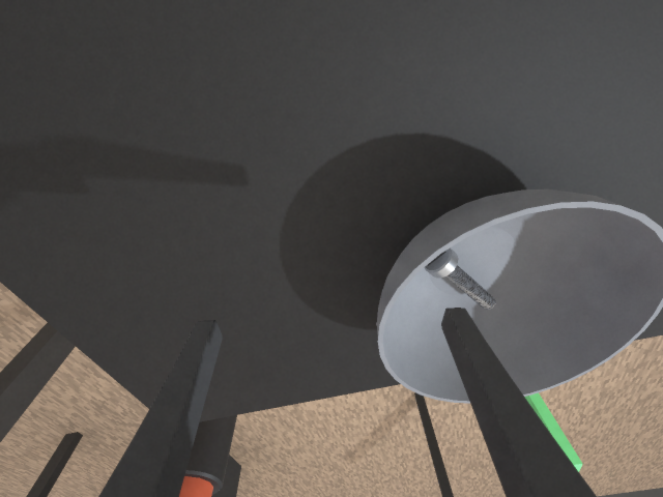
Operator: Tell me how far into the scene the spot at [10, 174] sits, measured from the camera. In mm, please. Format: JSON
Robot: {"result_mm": 189}
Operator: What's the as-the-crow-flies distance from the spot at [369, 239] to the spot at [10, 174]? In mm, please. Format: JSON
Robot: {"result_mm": 231}
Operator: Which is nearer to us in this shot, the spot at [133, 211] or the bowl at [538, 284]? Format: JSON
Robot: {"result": "spot at [133, 211]"}
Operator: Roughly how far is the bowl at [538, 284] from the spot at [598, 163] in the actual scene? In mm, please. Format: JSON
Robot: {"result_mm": 93}
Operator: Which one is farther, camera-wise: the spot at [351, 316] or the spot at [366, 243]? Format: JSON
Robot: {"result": "spot at [351, 316]"}
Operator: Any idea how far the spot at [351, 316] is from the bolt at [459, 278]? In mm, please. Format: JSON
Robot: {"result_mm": 97}
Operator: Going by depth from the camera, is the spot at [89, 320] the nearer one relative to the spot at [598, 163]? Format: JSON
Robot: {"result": false}
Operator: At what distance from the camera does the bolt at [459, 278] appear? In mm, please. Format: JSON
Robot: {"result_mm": 221}
